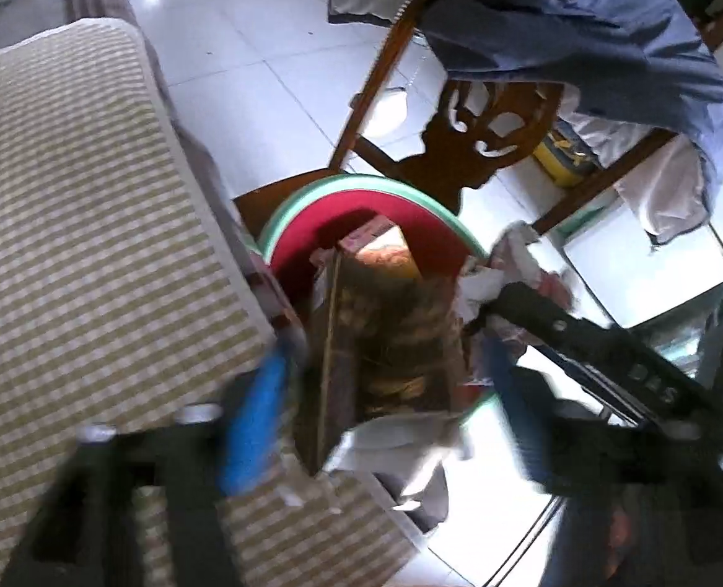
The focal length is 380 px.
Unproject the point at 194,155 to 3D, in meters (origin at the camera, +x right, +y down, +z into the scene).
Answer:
(-0.115, -0.089, 0.228)

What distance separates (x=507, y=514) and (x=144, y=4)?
2.561m

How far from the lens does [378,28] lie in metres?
1.646

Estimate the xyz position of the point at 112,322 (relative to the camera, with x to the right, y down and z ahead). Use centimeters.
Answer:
(-13.1, 2.0, 17.0)

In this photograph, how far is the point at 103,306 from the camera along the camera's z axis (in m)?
0.170

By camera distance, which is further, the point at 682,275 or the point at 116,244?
the point at 682,275

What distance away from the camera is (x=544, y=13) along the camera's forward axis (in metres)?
0.307

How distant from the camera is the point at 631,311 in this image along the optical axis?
1.354m

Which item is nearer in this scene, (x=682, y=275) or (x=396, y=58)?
(x=396, y=58)

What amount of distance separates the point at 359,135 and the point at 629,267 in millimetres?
1281

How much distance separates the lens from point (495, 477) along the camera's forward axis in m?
1.009

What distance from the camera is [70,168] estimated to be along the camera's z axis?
0.184m

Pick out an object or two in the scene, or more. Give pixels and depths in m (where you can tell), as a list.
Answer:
- brown printed cardboard box [388, 348]
- glossy white tiled floor [227, 13]: 1.350 m

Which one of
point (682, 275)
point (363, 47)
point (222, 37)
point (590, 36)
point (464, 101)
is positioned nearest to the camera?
point (590, 36)

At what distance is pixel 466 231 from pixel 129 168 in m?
0.316

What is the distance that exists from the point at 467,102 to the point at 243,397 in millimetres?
537

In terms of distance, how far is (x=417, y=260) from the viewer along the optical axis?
429 mm

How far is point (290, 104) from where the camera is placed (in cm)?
126.2
